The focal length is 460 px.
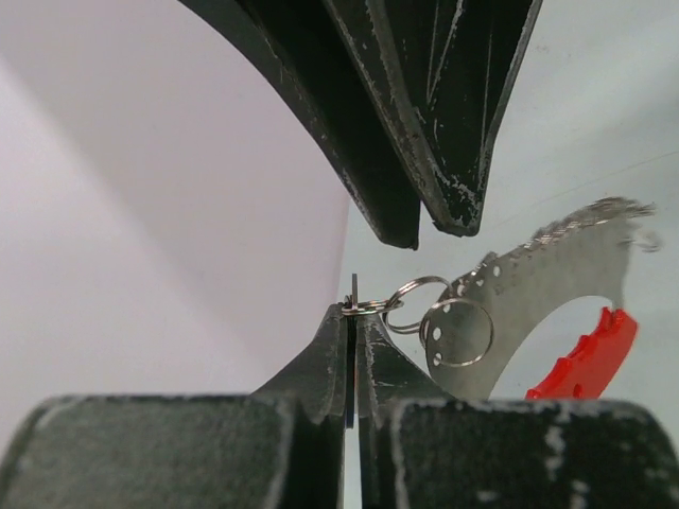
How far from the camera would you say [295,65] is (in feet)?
0.453

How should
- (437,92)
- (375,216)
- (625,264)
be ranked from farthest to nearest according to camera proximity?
(625,264), (375,216), (437,92)

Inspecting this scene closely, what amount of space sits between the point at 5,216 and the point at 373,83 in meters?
0.668

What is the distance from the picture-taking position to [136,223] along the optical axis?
67.8 centimetres

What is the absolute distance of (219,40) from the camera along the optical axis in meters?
0.779

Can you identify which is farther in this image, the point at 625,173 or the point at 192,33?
the point at 192,33

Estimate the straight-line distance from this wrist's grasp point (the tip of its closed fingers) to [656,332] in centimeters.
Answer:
26.8

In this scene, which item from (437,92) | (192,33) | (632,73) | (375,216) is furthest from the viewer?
(192,33)

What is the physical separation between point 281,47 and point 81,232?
614 mm

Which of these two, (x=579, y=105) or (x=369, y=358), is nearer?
(x=369, y=358)

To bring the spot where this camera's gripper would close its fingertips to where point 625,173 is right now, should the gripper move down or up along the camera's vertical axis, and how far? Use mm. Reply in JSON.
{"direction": "up", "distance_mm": 84}

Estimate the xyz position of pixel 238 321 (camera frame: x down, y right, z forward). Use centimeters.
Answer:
(10.5, -15.6, 71.7)

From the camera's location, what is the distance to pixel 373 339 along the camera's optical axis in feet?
0.359

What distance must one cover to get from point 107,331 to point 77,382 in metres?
0.073

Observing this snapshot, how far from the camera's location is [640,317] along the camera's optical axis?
12.48 inches

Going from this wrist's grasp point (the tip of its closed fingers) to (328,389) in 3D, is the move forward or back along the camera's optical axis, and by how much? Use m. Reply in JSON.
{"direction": "back", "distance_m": 0.069}

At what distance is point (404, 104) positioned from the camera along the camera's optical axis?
115 mm

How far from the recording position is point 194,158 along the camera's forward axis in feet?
2.391

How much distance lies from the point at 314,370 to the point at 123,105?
2.388ft

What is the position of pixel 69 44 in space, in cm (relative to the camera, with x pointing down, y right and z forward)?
(-30.7, -39.3, 67.8)

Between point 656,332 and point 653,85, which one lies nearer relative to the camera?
point 656,332

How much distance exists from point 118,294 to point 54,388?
0.141 meters

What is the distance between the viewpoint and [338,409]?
69 millimetres

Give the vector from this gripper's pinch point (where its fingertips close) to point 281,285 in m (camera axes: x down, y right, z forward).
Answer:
(0.032, -0.100, 0.607)

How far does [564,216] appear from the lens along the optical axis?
397 mm

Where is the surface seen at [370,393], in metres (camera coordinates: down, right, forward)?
(0.024, 0.005, 0.079)

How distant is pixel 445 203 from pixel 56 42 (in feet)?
2.493
